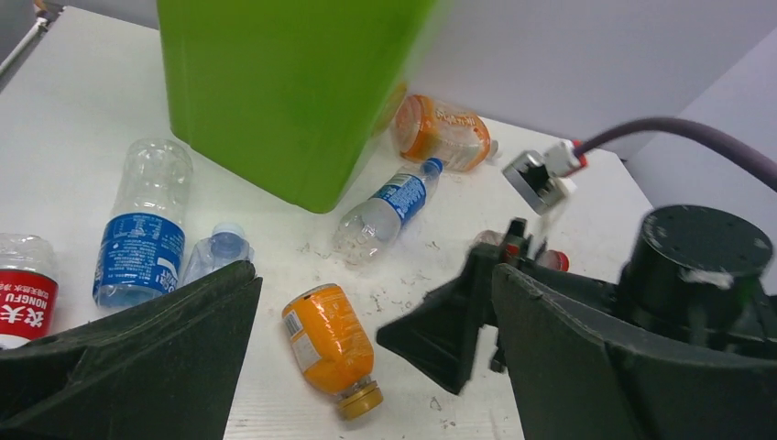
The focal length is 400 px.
Moving the orange bottle located at (x=327, y=336) toward the blue-labelled bottle located at (x=141, y=249): is that a move to the left or to the right in this view?
(1) left
(2) right
=> 1
Horizontal position check: is the lime-green bin located at (x=287, y=69) right or left of the blue-labelled bottle located at (x=141, y=249) in the image?
(1) left
(2) right
=> 2
Ignoring horizontal offset, is the orange bottle located at (x=327, y=336) down or up from the lime-green bin located at (x=287, y=69) in the frame?
(1) down
(2) up
=> 1
Estimate the width of the orange bottle located at (x=327, y=336): is it below 0.1 m?
(1) Yes
(2) No
=> 1
Relative to where the blue-labelled bottle located at (x=141, y=249) is in the frame, is the orange bottle located at (x=327, y=336) up or down?
(1) down
(2) up
=> 1
